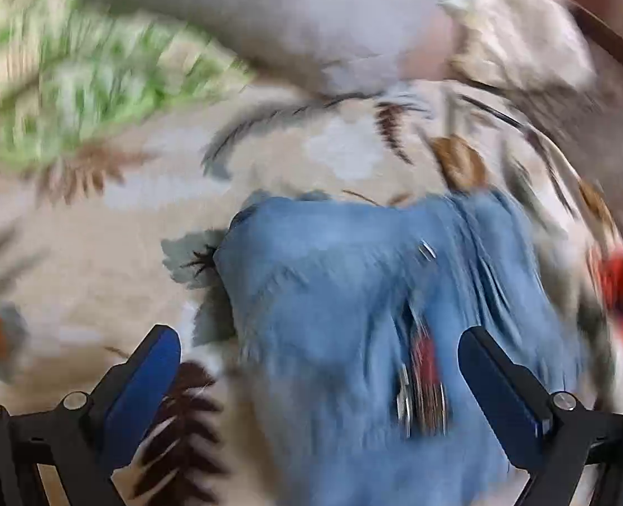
Verify: point 192,236 has smaller depth from the camera than point 472,307. Write 1 for yes and 0 for no. 0
Range to the jeans at 375,340? 16.5 cm
Is point 126,65 more in the foreground than point 546,359? Write 1 for yes and 0 for no. 0
Compute the depth of point 245,451 in camera coordinates. 17.2 cm
